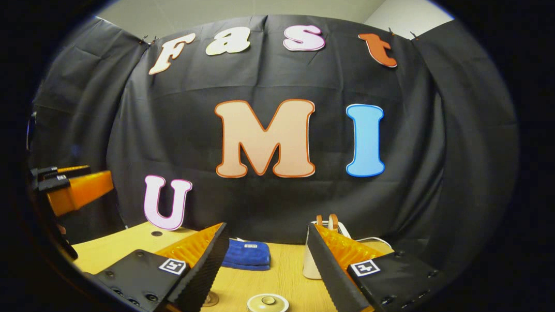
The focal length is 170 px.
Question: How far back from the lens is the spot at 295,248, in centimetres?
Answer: Estimated at 57.3 centimetres.

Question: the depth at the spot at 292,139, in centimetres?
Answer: Looks like 59.7 centimetres.

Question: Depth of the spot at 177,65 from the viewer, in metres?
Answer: 0.650 metres.

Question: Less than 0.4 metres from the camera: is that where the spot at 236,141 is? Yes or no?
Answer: no

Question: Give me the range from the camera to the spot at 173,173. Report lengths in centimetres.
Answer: It's 61.9 centimetres away.

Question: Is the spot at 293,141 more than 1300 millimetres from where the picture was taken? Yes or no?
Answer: no

